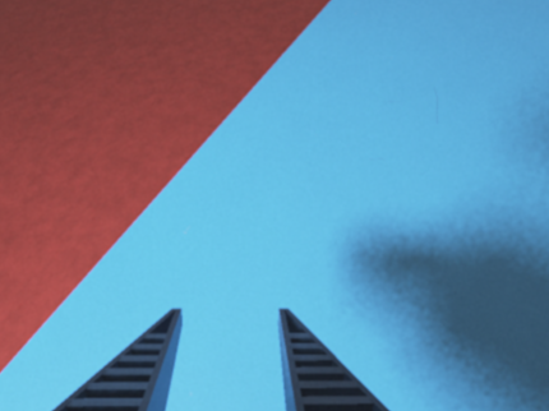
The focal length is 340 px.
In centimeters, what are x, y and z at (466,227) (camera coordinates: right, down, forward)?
(11.3, 1.2, 21.0)

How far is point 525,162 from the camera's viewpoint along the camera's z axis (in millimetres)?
232

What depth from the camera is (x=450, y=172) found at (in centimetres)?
23.4

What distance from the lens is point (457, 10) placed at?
0.349 m

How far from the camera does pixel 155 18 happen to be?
200.6cm

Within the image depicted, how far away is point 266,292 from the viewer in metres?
0.200

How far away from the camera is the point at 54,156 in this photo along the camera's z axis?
1363mm

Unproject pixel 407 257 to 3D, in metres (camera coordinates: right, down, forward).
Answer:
(0.076, 0.029, 0.203)

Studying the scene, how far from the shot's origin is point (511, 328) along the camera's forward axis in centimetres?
17.7

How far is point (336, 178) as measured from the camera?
0.793 ft

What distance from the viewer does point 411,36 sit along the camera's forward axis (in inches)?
13.06

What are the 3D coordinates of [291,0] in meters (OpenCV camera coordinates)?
(0.095, -1.204, 1.920)
